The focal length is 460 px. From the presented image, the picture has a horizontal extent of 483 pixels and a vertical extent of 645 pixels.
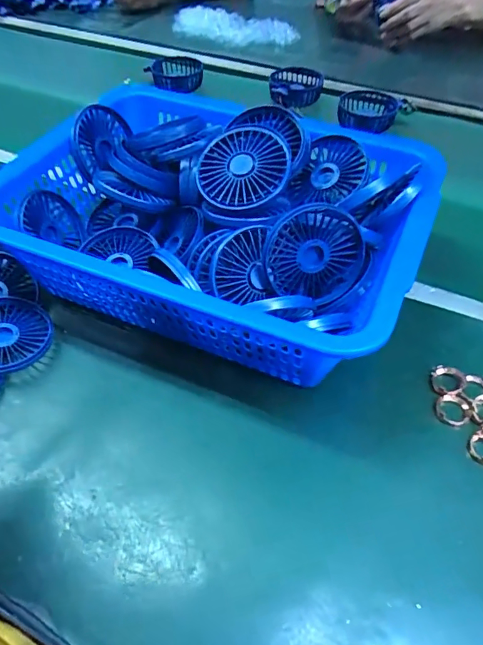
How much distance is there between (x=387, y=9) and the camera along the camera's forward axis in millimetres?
969

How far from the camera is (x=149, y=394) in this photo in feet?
1.344

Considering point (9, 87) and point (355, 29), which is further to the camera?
point (355, 29)

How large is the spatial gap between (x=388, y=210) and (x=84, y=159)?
1.022 ft

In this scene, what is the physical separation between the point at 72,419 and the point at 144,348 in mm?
92

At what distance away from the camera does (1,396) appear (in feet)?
1.314

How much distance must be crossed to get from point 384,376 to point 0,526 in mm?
337

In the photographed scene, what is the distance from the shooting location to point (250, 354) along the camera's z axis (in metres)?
0.403

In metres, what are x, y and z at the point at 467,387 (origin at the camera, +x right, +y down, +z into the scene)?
(0.196, 0.058, 0.400)

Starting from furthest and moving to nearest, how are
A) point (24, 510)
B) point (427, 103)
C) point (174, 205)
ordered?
point (427, 103) → point (174, 205) → point (24, 510)

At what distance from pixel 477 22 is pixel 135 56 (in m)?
0.711

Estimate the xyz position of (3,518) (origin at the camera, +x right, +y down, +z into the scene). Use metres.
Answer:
(-0.182, 0.150, 0.338)

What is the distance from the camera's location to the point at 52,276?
42.8 cm

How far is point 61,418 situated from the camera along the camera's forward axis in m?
0.390

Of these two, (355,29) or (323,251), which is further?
(355,29)

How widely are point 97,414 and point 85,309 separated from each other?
0.120 metres

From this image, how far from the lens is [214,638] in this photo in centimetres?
29.3

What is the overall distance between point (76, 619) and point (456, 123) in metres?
0.829

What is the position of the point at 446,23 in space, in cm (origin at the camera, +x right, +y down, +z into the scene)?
(41.8, -60.7, 97.7)

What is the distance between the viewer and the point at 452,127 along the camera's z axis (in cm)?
75.9

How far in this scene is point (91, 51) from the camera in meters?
0.920

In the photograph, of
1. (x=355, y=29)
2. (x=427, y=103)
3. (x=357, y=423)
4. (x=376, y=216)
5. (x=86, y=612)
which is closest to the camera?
(x=86, y=612)

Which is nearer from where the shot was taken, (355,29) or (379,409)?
(379,409)
